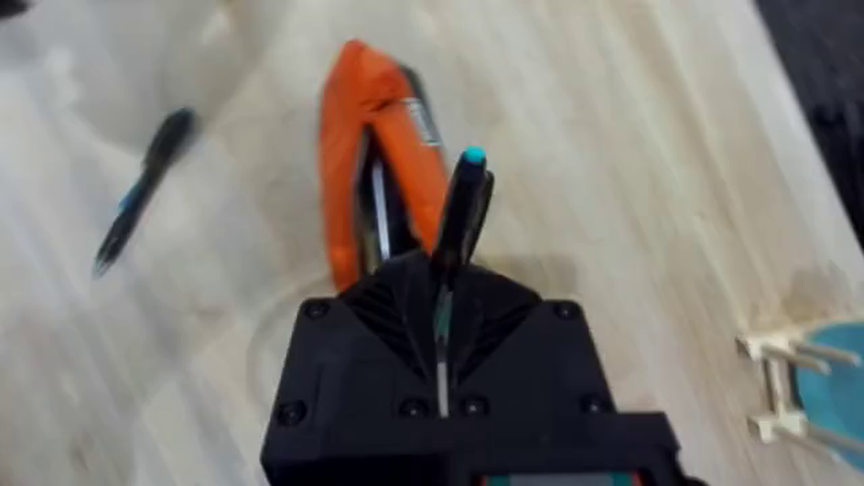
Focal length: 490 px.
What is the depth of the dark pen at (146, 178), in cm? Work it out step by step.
Physical size ≈ 14.1 cm
Edges: (93, 269), (188, 109)
Size in the image = √((188 − 93)² + (269 − 109)²) = 186 px
Depth = focal length × physical size ÷ size in the image = 490 × 14.1 ÷ 186 = 37.1 cm
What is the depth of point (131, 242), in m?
0.375
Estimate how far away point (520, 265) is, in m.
0.402
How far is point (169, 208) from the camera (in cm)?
37.8
